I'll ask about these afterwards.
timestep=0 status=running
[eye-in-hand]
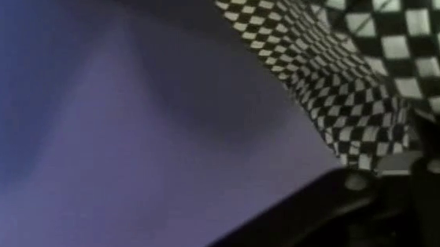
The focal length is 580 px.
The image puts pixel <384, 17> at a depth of 129 millimetres.
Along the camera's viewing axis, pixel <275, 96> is 389 millimetres out.
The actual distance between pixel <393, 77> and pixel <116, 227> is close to 195 millimetres.
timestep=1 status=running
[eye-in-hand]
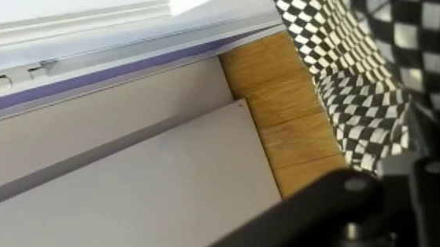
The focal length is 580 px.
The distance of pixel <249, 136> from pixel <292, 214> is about 1648 millimetres.
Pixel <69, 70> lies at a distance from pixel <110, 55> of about 51 millimetres.
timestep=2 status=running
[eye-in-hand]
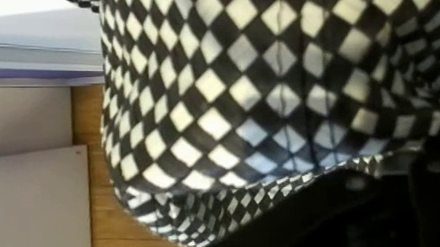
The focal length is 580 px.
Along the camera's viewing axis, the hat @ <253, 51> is 134 millimetres out.
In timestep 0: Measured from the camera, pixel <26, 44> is 321 millimetres away.
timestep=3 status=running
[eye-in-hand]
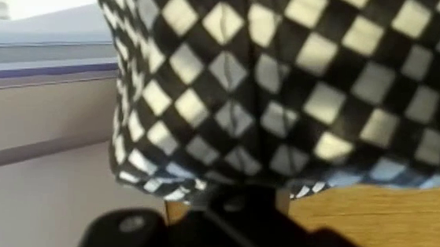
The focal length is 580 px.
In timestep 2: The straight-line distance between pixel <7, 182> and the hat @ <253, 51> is 1277 millimetres.
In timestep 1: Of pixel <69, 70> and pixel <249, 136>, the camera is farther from pixel <249, 136>.
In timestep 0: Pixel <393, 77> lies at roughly 135 millimetres from the camera.
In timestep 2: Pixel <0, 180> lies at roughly 1314 millimetres from the camera.
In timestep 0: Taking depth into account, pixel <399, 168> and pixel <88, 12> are 259 millimetres apart.
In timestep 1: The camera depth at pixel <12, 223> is 1188 millimetres.
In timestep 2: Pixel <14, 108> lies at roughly 1344 millimetres from the camera.
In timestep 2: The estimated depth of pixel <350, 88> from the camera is 131 millimetres.
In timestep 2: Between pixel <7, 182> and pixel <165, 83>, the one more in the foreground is pixel <165, 83>.
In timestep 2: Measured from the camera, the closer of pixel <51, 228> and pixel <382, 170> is pixel <382, 170>.
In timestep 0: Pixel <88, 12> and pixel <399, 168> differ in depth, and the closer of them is pixel <399, 168>.
